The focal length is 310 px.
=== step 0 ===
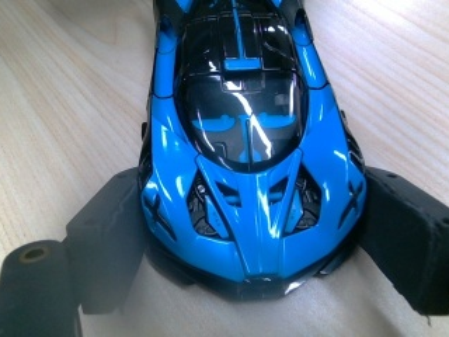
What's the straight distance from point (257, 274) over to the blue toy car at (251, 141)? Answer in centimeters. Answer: 3.7 cm
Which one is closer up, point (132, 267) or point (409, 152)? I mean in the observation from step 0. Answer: point (132, 267)
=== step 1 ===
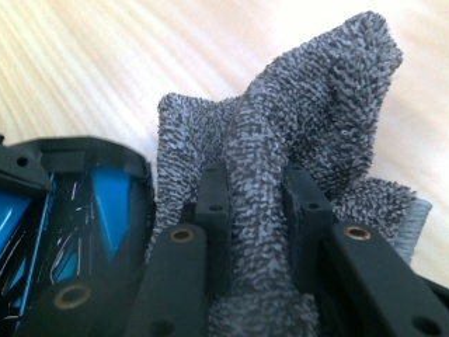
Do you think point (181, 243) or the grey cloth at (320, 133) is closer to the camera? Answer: point (181, 243)
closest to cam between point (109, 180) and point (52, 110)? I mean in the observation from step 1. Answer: point (109, 180)
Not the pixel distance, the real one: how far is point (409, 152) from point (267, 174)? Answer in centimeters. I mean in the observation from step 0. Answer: 6.8 cm
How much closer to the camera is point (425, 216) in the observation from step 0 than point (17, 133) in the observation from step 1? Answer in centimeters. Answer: 8.9 cm
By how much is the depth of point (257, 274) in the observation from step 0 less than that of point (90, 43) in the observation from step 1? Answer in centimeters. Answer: 10.1 cm
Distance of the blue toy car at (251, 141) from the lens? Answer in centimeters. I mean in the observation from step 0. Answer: 8.7 cm
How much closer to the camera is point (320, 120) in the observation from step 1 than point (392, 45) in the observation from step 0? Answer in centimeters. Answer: 6.0 cm
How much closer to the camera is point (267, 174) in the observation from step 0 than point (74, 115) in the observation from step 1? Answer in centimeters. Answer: 6.9 cm
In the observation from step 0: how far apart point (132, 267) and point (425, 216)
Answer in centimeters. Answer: 6.9 cm
